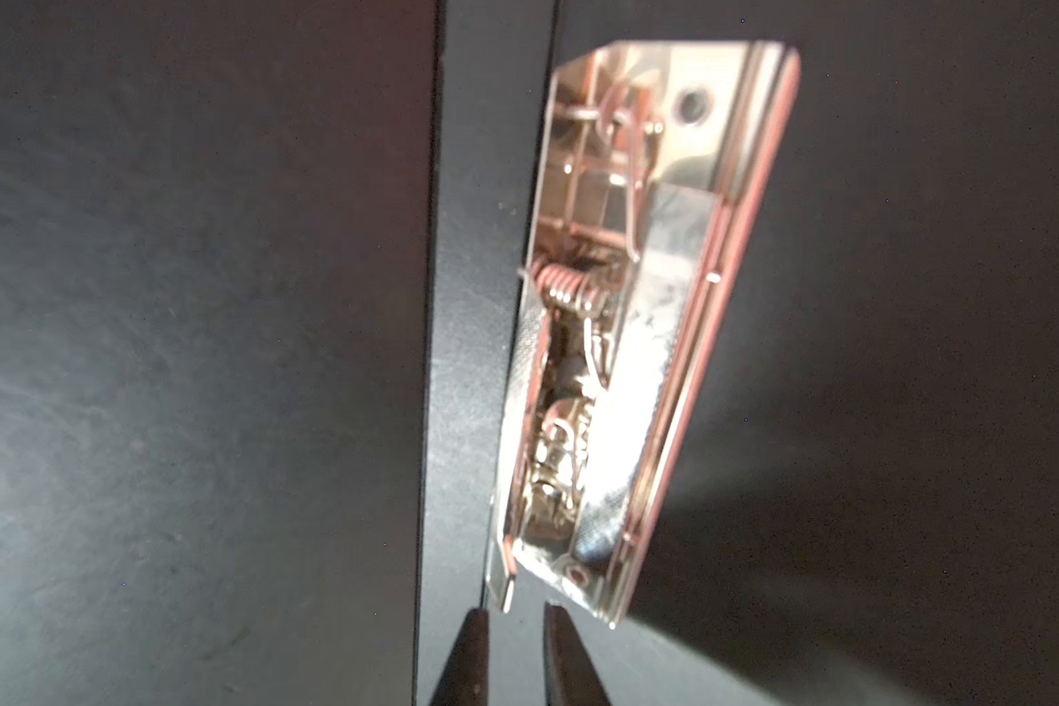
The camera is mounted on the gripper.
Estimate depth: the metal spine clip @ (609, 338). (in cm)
8.4 centimeters
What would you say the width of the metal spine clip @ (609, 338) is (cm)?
3.9 centimeters
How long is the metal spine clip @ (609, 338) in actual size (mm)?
103 millimeters
